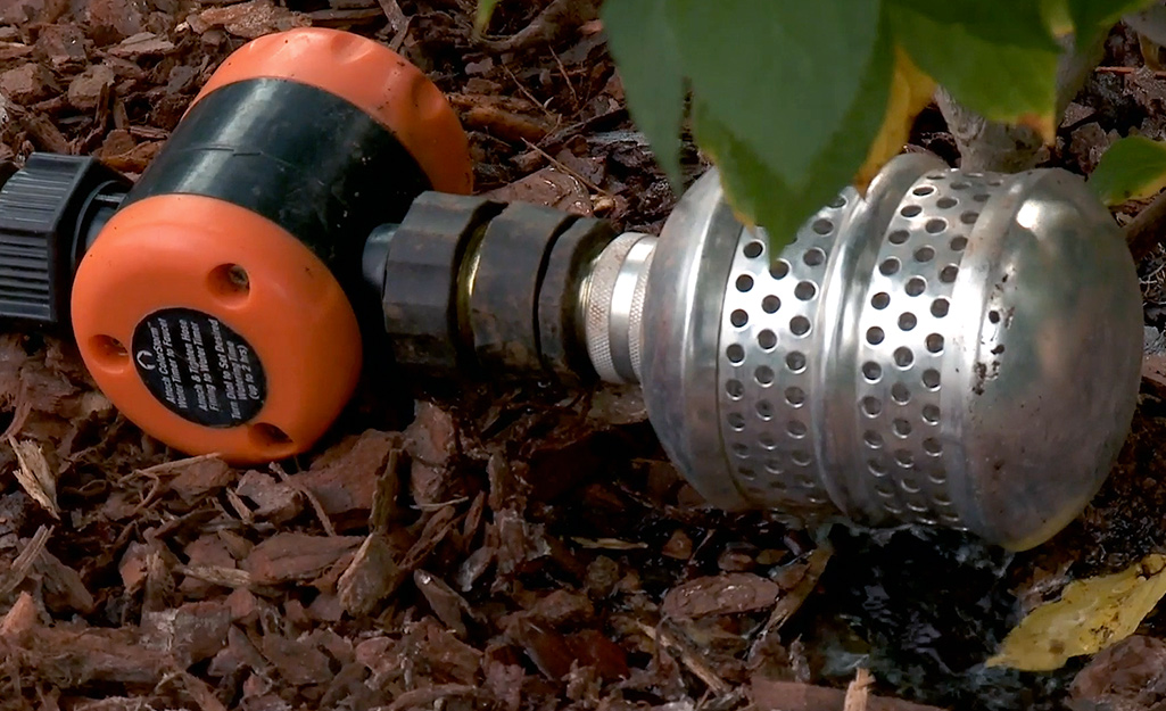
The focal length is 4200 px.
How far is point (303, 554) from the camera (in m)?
0.867
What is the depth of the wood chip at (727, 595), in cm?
86.1
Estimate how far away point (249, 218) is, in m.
0.866
